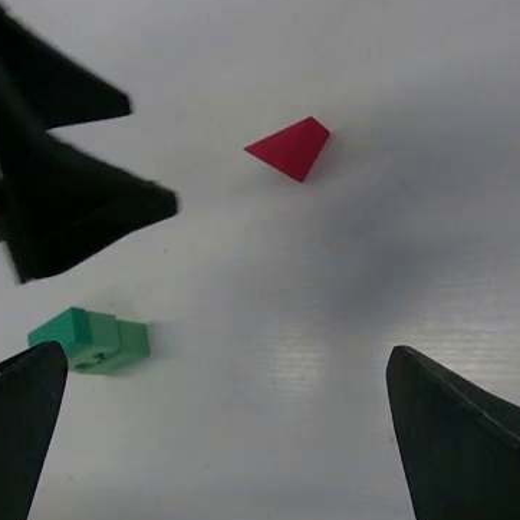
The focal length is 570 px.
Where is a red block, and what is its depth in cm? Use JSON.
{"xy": [292, 151], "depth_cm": 38.6}
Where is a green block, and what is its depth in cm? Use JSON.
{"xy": [86, 335], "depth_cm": 42.9}
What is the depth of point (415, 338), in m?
0.336
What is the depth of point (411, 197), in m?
0.351
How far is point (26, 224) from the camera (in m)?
0.239
